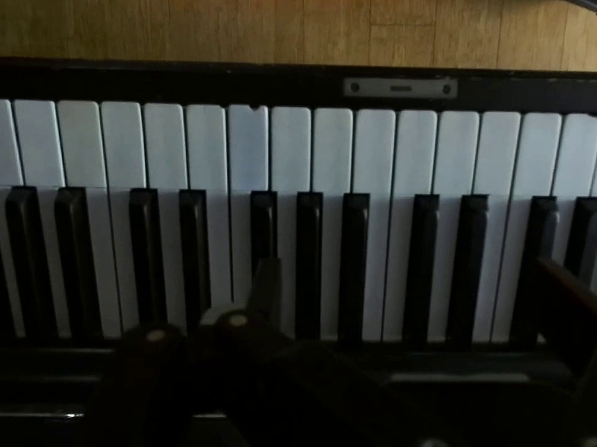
[request] whats closer to the camera the spot at pixel (476, 95) or the spot at pixel (268, 288)
[reply] The spot at pixel (268, 288).
[request] Could you tell me how far apart the spot at pixel (232, 46) and the spot at pixel (476, 95) really are, in cm?
[reply] 77.9 cm.
[request] Say which is nearer to the lens: the spot at pixel (571, 218) or the spot at pixel (442, 38).
[reply] The spot at pixel (571, 218).
[request] Which one is closer to the lens, the spot at pixel (232, 46) or the spot at pixel (33, 122), in this image?
[reply] The spot at pixel (33, 122).
[request] camera to the spot at pixel (130, 287) distance pls
Measure in cm.
[reply] 28.4 cm.
[request] Using depth, how far is the spot at pixel (33, 122) from the spot at pixel (130, 287), in cm?
[reply] 10.8 cm.
